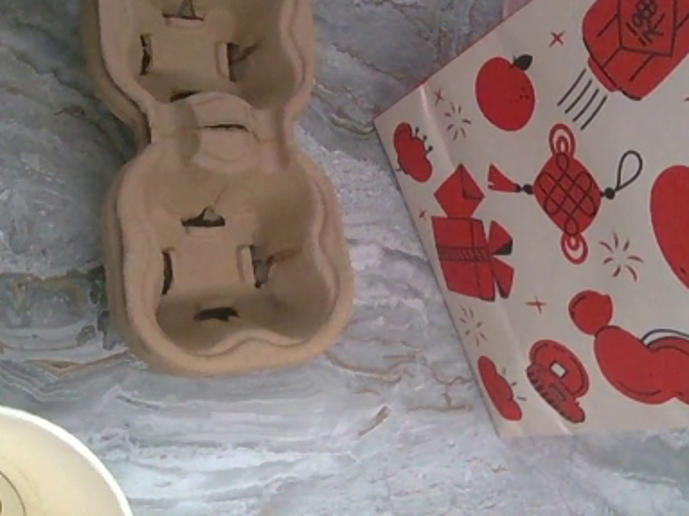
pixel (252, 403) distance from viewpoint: 0.358 m
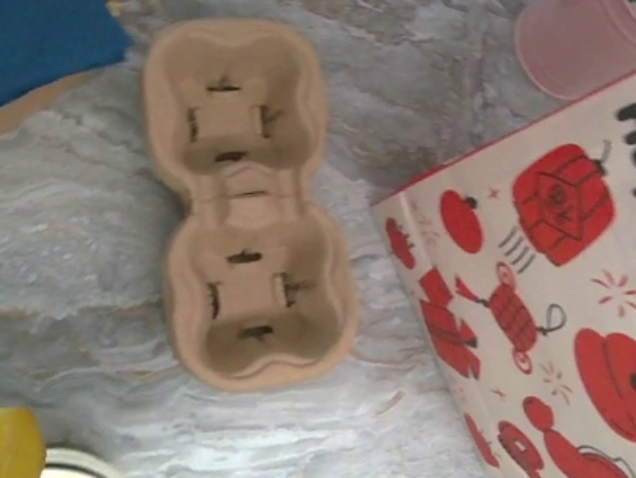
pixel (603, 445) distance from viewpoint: 0.296 m
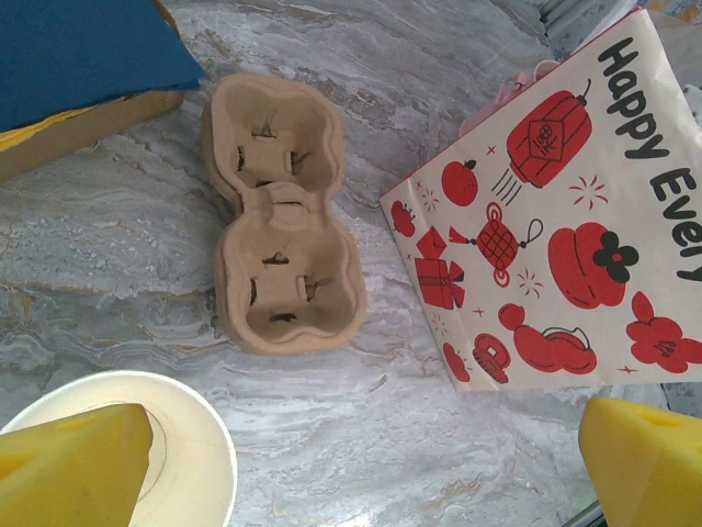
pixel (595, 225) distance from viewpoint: 0.264 m
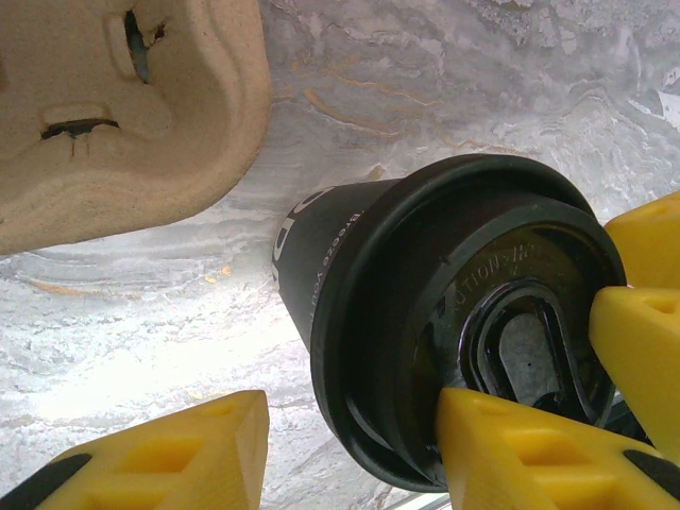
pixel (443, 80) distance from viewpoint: 0.209 m
